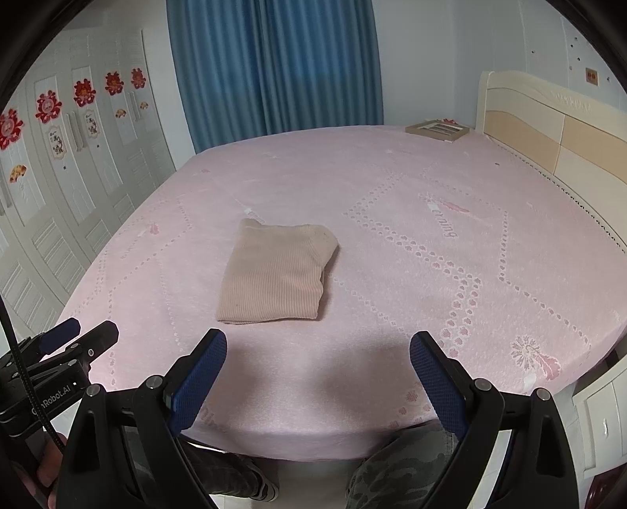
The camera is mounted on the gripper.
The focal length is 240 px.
[request] Pixel (449, 129) — depth?
[reply] Close to 133.1 centimeters.
[request] As seen in the photo, which lies farther from the camera: pixel (299, 87) or pixel (394, 328)?
[reply] Pixel (299, 87), by depth.
[request] Give me the range from the camera to pixel (389, 228).
[reply] It's roughly 58.4 centimeters from the lens.
[request] Which is nearer to the camera, would you say: pixel (300, 374) or pixel (194, 114)?
[reply] The closer one is pixel (300, 374).
[request] How far from the camera would you say pixel (272, 355) is?
[reply] Approximately 35.4 centimeters.
[request] Any idea how far pixel (272, 355) is from pixel (394, 328)?
[reply] About 20.1 centimeters.
[request] I'd like to know the distance between pixel (449, 129) and pixel (194, 114).
[reply] The distance is about 227.1 centimeters.
